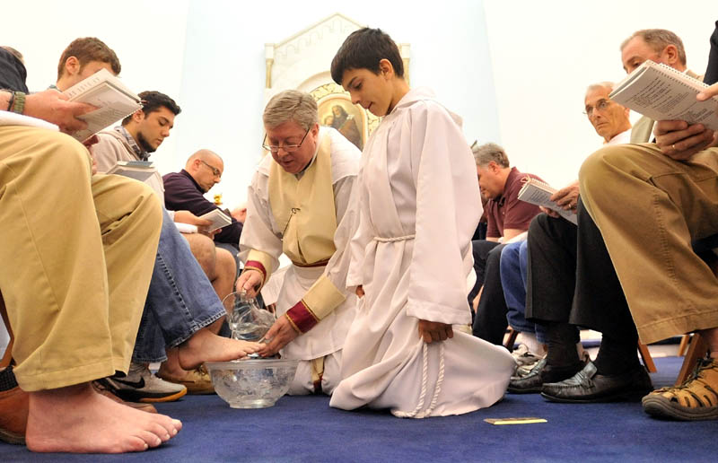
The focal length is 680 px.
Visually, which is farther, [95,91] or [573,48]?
[573,48]

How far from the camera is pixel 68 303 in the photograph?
1393mm

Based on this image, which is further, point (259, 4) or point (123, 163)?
point (259, 4)

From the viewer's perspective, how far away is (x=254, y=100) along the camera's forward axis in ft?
27.6

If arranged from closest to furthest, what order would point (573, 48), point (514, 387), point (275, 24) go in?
point (514, 387) < point (573, 48) < point (275, 24)

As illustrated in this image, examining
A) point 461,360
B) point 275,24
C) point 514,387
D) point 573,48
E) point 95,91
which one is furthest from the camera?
point 275,24

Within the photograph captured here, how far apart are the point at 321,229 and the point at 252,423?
1.19 metres

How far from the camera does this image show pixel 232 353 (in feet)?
6.75

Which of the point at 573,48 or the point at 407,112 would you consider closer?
the point at 407,112

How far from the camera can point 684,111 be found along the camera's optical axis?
5.78 ft

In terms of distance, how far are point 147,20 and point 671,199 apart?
6702 millimetres

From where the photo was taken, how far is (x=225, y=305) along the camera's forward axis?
279cm

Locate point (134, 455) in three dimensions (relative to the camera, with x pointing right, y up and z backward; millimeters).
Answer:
(-453, -451, -1368)

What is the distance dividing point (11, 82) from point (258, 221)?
1354 mm

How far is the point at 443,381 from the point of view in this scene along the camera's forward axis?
2.08 meters

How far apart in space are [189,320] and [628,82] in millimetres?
1367

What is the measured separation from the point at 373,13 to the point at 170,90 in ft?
8.98

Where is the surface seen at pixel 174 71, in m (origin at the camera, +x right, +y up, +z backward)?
(-2.20, 1.91, -8.12)

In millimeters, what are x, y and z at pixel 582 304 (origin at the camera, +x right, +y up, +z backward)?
(739, -241, -2240)

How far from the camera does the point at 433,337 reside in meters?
2.06

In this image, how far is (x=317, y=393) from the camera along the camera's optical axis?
2861 millimetres

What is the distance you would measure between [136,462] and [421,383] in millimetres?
981

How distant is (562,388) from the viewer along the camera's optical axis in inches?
87.2
